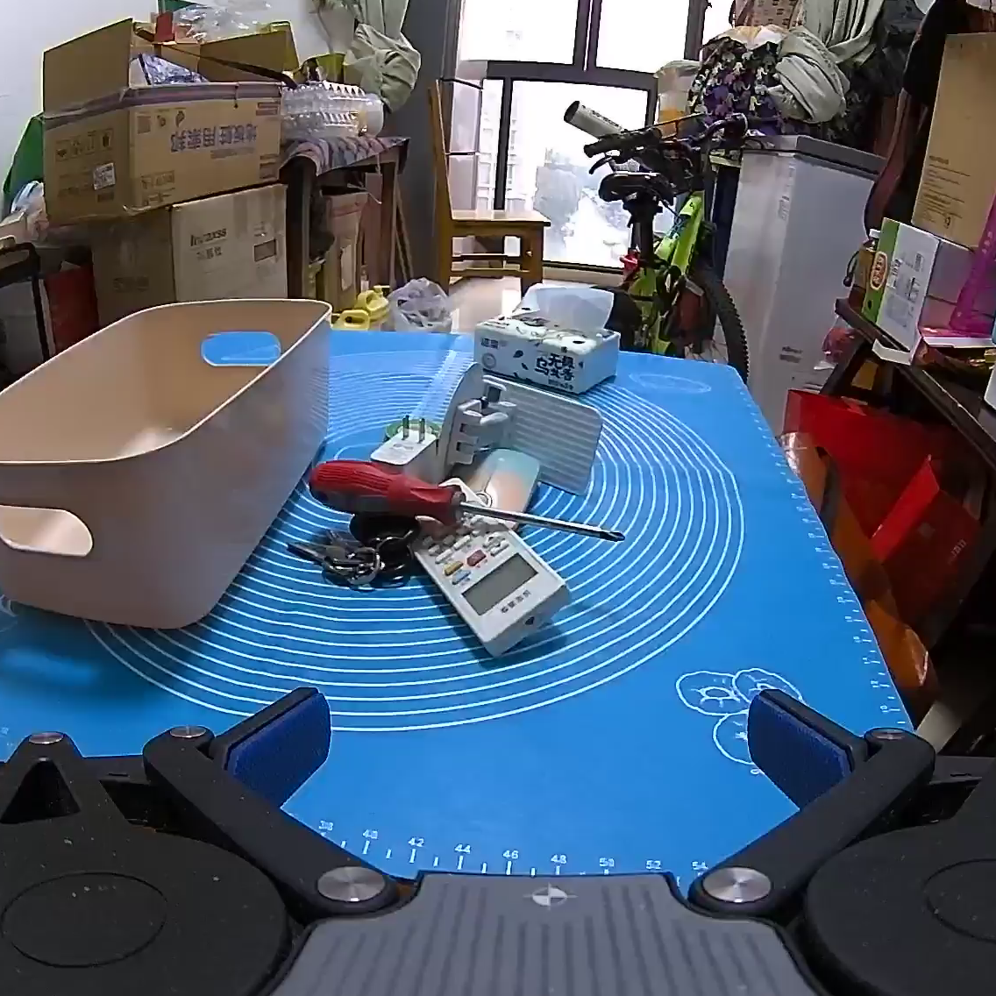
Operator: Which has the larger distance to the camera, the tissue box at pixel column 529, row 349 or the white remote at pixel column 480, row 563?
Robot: That's the tissue box.
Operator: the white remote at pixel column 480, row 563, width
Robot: The white remote at pixel column 480, row 563: about 5.3 cm.
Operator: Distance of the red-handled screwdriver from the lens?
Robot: I'd estimate 38.6 cm.
